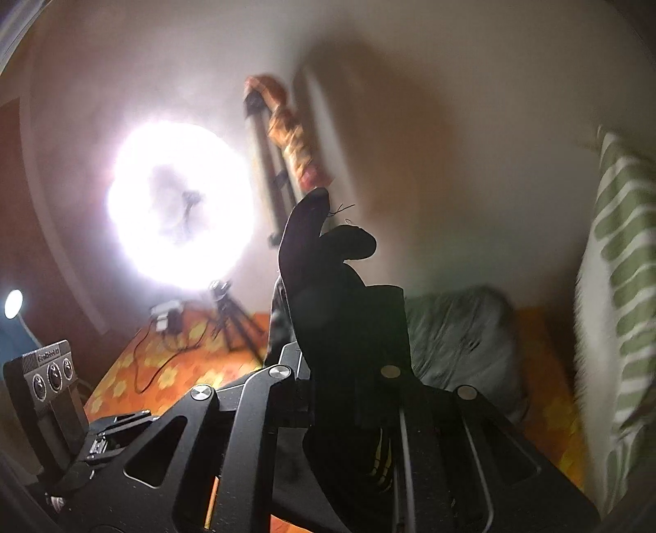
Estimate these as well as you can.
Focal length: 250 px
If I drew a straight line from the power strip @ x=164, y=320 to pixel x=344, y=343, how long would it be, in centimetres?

73.9

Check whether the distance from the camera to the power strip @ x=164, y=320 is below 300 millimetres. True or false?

False.

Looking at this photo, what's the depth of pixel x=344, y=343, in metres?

0.095

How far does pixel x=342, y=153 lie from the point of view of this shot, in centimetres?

37.8

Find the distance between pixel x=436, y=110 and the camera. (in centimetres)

30.5

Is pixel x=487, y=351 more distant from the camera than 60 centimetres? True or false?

False.

